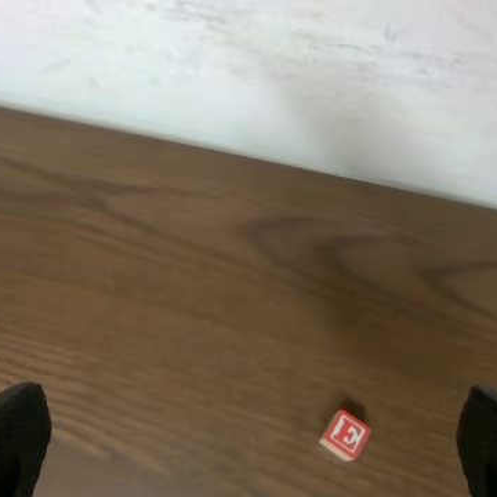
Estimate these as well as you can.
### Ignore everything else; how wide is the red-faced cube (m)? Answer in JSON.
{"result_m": 0.032}

